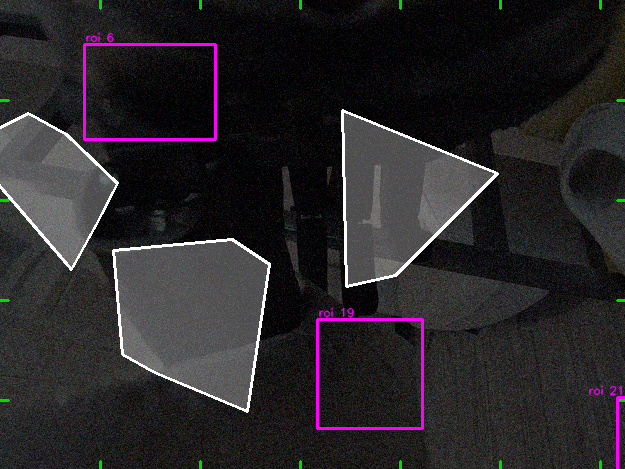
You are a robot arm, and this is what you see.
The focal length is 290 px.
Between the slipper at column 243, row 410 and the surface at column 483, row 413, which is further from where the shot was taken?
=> surface at column 483, row 413
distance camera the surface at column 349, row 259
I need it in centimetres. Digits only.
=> 12.8
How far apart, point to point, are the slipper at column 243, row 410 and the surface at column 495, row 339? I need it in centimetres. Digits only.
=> 135.1
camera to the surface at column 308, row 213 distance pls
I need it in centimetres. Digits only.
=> 13.4
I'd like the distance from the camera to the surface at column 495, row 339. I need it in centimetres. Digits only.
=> 114.9
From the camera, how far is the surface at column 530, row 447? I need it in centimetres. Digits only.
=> 87.3
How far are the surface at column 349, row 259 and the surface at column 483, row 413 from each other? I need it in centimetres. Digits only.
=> 134.2
